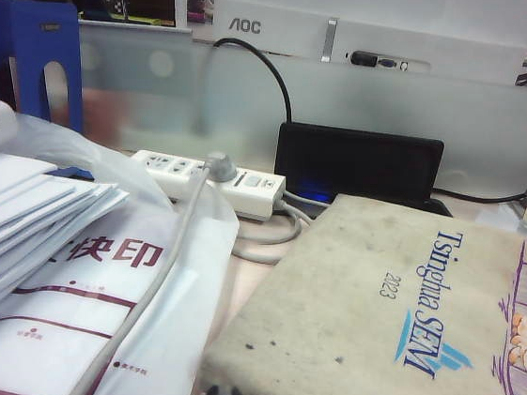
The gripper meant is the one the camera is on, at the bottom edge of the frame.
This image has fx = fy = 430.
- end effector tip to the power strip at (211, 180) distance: 40.9 centimetres
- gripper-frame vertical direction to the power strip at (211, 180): down
